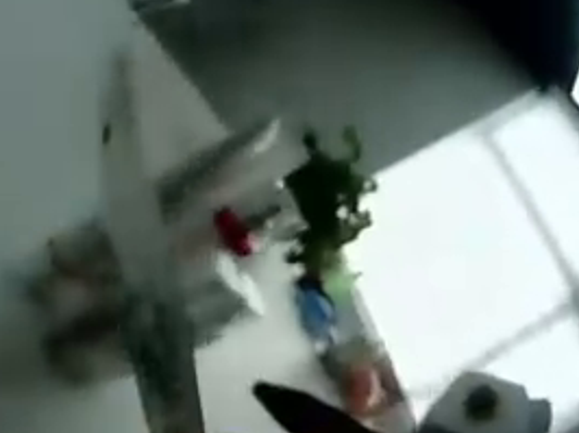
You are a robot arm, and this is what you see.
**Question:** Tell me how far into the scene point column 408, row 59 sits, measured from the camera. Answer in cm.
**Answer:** 289.2 centimeters

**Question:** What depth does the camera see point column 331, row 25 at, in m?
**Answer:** 3.098 meters

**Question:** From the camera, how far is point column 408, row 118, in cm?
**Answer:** 276.3 centimeters

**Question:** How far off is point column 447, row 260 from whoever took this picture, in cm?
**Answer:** 244.0 centimeters

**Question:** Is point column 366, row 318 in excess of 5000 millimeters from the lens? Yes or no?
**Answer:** no

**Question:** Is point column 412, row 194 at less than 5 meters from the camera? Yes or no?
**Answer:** yes

